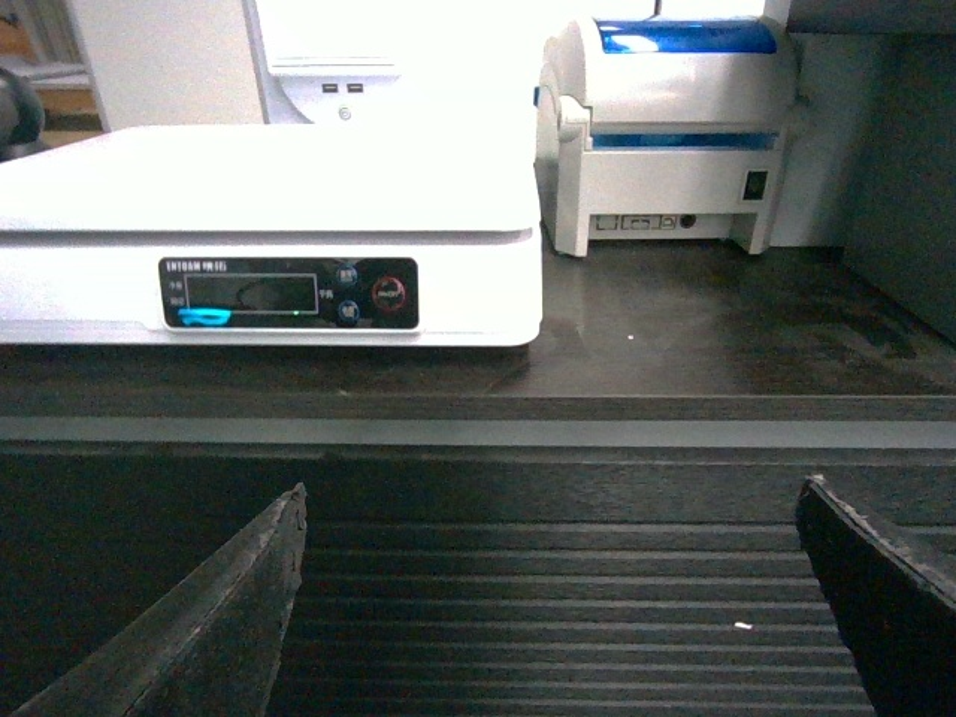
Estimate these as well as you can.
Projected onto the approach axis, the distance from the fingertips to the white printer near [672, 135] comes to 40.0 cm.
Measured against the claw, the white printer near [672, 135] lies right.
